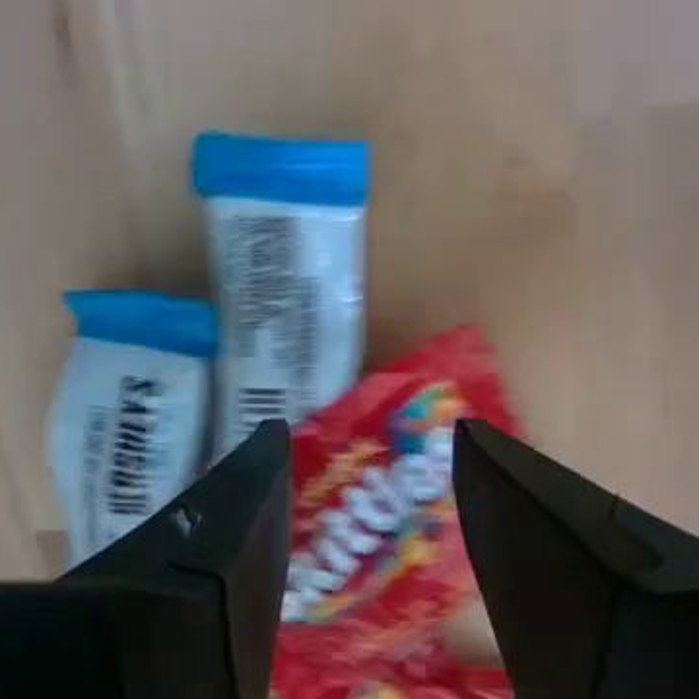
[request] Please tell me the depth of the red candy packet @ 381,575 as seen from the camera.
[reply] 13.5 centimetres
[request] Please tell me how far I should go up or down in the gripper's frame to center on the red candy packet @ 381,575.
[reply] down: 3.8 centimetres
